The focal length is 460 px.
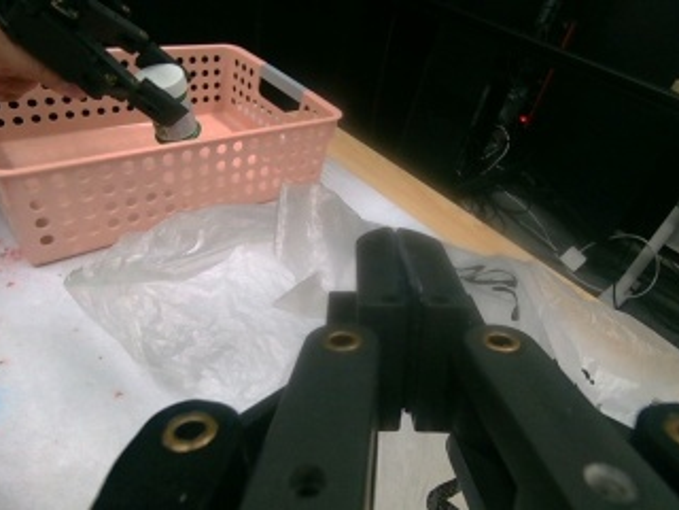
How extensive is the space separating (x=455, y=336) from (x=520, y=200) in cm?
194.9

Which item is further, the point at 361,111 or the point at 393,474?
the point at 361,111

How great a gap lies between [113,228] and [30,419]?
0.494 ft

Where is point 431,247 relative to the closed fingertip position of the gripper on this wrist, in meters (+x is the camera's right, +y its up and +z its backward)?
(0.007, 0.008, 0.011)

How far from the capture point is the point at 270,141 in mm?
400

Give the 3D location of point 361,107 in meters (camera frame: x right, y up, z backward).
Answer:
(0.074, 0.478, -1.490)

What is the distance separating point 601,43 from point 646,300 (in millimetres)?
916

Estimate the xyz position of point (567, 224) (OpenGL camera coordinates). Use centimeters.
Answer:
(87.2, 11.8, -172.2)

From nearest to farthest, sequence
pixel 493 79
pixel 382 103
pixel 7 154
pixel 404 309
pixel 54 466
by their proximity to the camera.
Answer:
pixel 404 309
pixel 54 466
pixel 7 154
pixel 382 103
pixel 493 79

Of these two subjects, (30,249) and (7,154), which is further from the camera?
(7,154)

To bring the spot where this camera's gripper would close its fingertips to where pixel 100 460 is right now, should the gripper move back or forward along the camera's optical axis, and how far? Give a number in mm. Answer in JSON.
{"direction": "forward", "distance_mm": 131}

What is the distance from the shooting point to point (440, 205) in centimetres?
53.8

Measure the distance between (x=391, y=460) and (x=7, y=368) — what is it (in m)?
0.229

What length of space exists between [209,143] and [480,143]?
5.320 feet

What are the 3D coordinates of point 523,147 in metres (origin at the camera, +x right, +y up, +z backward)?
(0.748, 0.436, -1.842)

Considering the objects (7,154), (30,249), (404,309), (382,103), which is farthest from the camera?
(382,103)

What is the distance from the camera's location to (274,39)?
126.7cm

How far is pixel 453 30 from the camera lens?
1.280 meters

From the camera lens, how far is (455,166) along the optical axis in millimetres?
1563

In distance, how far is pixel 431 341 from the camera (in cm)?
7.8

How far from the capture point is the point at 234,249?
34.8 cm

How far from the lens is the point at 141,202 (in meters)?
0.357

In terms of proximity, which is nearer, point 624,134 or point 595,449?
point 595,449

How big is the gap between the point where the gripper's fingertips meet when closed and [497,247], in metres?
0.409

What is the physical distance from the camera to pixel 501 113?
1.781 metres

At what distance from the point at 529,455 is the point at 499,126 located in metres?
1.926

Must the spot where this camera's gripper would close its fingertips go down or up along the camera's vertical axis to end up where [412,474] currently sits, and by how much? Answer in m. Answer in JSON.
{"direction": "down", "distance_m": 0.117}
